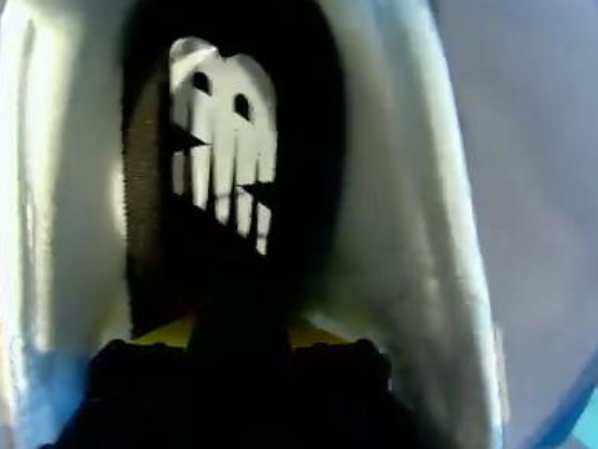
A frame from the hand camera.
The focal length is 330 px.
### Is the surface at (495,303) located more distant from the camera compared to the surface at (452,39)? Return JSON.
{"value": true}

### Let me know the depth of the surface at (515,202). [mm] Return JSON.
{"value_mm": 140}

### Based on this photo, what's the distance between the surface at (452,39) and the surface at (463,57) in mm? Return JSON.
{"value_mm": 10}

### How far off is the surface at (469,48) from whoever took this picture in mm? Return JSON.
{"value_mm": 126}

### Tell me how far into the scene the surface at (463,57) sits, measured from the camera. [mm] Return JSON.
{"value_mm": 126}

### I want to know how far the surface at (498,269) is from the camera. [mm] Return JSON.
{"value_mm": 145}

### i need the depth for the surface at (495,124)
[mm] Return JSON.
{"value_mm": 133}

